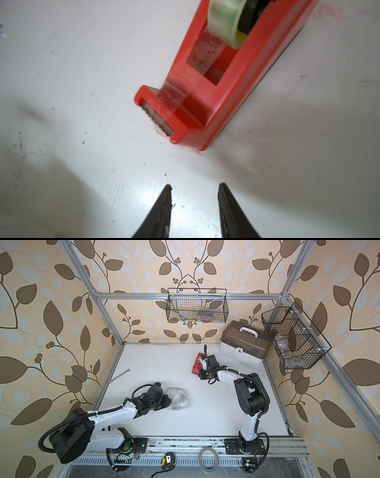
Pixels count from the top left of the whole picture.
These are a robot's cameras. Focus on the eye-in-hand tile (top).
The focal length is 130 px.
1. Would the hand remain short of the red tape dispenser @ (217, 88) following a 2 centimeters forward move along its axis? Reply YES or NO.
YES
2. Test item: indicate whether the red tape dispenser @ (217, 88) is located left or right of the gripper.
I'd say right.
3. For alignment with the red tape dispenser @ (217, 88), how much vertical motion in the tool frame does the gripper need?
Around 6.2 centimeters up, I think.
